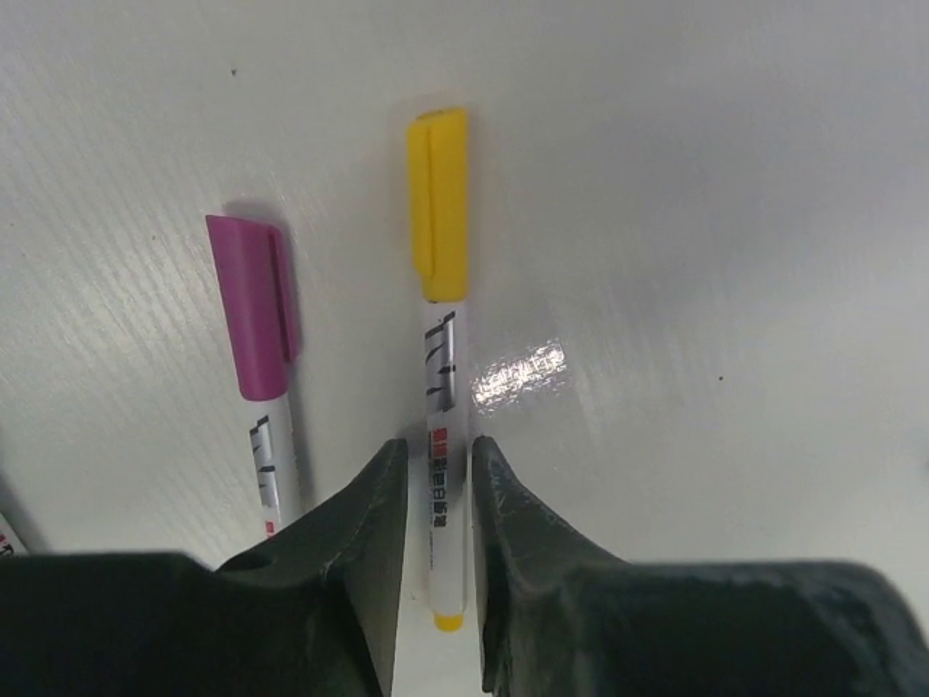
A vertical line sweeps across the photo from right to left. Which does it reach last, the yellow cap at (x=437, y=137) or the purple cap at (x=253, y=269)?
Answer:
The purple cap.
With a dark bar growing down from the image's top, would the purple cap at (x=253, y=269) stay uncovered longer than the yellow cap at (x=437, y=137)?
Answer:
Yes.
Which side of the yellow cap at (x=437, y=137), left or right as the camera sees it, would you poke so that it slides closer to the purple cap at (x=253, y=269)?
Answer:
Right.
